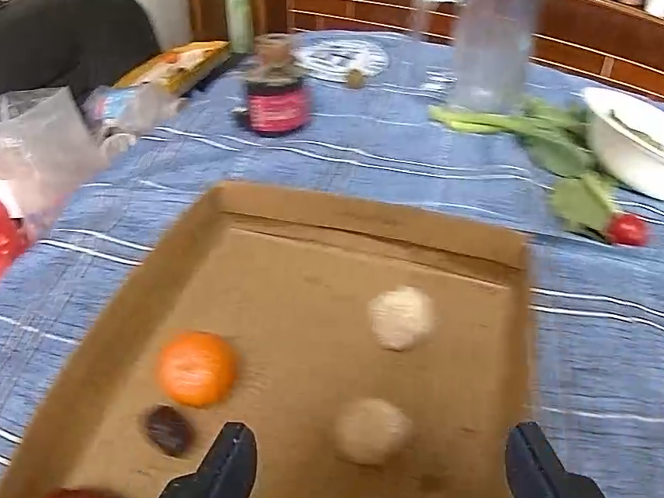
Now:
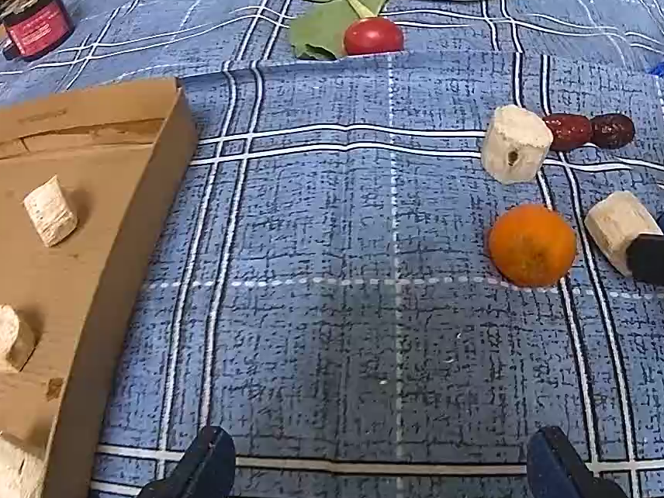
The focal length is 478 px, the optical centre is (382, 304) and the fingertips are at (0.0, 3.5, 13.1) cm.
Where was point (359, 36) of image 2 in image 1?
[621, 229]
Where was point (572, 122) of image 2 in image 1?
out of view
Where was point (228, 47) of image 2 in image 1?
[513, 205]
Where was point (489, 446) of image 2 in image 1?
out of view
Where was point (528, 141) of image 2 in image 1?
out of view
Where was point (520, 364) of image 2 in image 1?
out of view
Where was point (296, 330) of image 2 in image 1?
[627, 451]
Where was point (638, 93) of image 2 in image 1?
out of view
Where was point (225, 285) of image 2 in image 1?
[570, 413]
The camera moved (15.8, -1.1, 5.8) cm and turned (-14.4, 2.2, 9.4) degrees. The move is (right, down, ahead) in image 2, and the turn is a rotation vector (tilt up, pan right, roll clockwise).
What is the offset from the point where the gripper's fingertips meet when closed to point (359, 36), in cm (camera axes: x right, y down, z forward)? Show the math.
In image 1: (621, 229)
Lens distortion: too large to triangulate
Depth by eye ≈ 23.2 cm
Right of the camera ≈ -1.2 cm
Down from the camera ≈ -14.7 cm
From the fingertips = (right, down, depth) − fingertips = (-1.2, -14.7, 23.2) − (0.0, 3.5, 13.1) = (-1.2, -18.2, 10.1) cm
Between the fingers? no
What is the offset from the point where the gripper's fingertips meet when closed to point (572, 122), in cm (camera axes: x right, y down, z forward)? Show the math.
In image 1: out of view, so can't triangulate
Depth by eye ≈ 20.9 cm
Right of the camera ≈ 9.3 cm
Down from the camera ≈ -8.9 cm
From the fingertips = (right, down, depth) − fingertips = (9.3, -8.9, 20.9) − (0.0, 3.5, 13.1) = (9.3, -12.4, 7.8) cm
Between the fingers? no
